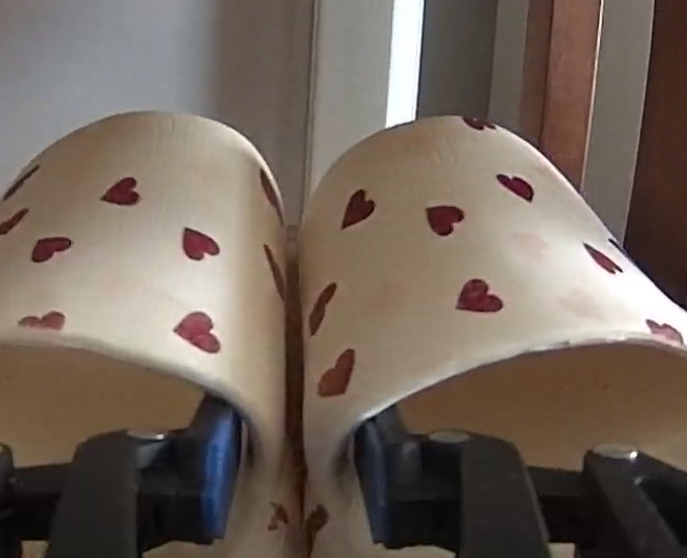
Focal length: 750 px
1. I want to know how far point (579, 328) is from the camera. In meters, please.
Its depth is about 0.116 m.
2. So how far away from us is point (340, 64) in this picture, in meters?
It's roughly 0.486 m from the lens.
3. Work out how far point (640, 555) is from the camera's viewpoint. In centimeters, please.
Looks like 6.8 cm.
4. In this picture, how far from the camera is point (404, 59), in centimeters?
That's 49.1 cm.
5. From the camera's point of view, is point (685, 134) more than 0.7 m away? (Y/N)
N
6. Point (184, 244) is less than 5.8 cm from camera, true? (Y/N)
N
